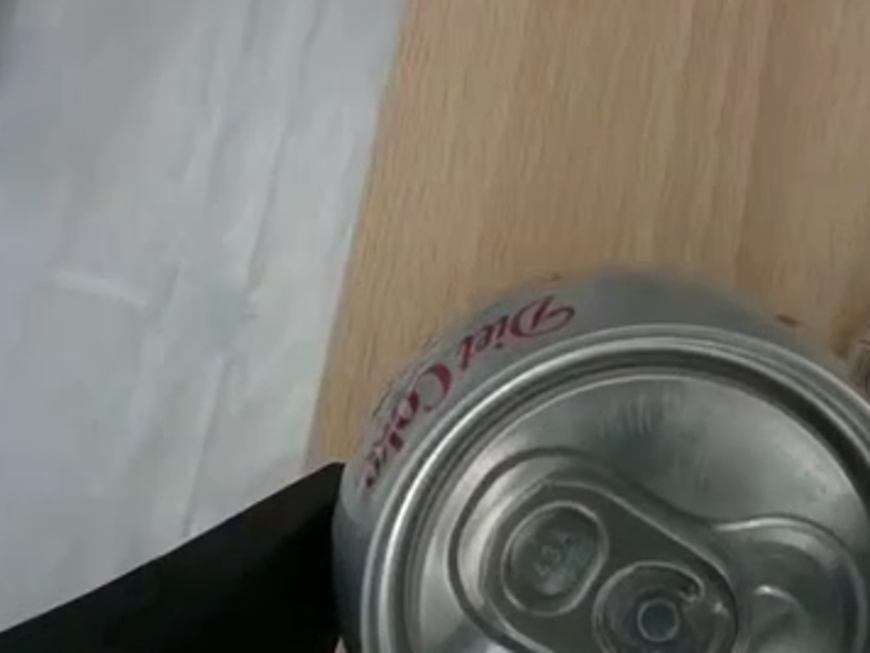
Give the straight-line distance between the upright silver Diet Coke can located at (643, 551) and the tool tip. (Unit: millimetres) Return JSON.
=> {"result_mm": 29}
